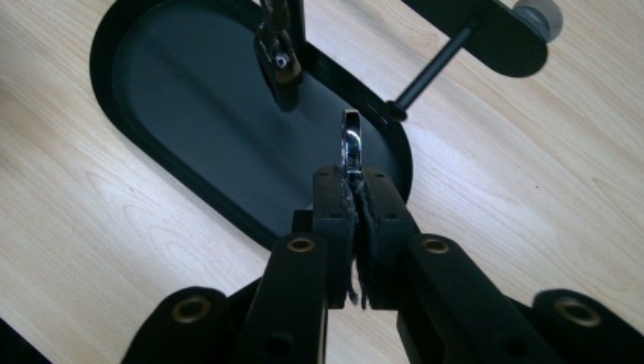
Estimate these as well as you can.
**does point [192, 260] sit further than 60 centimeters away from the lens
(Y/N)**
N

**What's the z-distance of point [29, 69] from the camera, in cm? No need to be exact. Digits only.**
30

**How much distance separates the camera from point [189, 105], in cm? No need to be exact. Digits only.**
30

